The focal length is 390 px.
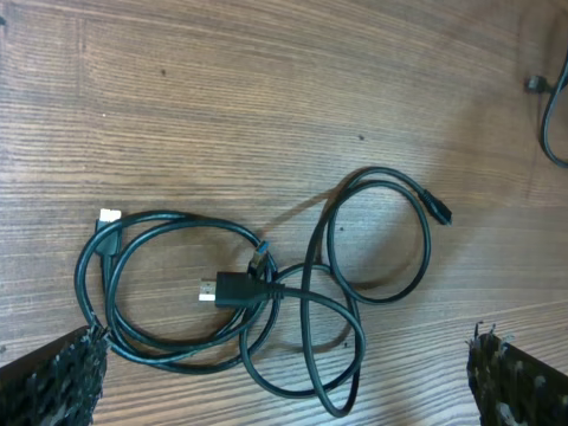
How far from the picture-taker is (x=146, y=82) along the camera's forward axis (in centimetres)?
23.6

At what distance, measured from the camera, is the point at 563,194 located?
45.3cm

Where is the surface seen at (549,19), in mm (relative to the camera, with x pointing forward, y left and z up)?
(402, -286, 208)

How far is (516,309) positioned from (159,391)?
397 mm

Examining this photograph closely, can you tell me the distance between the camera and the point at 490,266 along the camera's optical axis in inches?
15.97

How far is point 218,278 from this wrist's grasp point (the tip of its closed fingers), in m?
0.15

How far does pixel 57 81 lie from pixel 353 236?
0.23m

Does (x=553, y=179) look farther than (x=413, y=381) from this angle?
Yes

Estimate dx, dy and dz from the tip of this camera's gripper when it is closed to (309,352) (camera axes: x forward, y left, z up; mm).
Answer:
(178, -17, -65)

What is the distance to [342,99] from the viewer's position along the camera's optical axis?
0.983ft

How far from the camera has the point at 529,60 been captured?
395 millimetres

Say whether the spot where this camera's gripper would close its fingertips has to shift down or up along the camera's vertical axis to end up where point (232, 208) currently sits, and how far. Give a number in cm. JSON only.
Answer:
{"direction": "up", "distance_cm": 3.7}

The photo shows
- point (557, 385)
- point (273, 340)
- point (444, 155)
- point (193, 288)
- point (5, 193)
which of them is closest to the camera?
point (557, 385)

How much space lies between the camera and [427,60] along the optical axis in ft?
1.09

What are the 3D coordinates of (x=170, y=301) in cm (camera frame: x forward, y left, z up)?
(25.8, 7.6, -5.9)

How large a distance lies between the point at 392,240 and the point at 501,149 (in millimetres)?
166

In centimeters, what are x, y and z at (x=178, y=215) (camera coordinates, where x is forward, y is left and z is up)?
(24.9, 6.8, -0.2)

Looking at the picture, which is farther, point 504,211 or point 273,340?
point 504,211

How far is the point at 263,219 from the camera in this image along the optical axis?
28.1 centimetres

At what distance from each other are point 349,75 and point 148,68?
0.492ft

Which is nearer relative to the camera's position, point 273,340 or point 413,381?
point 273,340

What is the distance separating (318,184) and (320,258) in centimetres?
6.0

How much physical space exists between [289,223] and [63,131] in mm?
157

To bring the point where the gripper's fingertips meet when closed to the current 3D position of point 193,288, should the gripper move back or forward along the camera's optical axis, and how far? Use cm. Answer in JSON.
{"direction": "forward", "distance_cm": 16.9}

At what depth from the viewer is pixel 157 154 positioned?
9.61 inches

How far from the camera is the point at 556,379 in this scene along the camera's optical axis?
6.8cm

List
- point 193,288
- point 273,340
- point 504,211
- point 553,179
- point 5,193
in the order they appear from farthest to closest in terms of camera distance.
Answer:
point 553,179, point 504,211, point 273,340, point 193,288, point 5,193
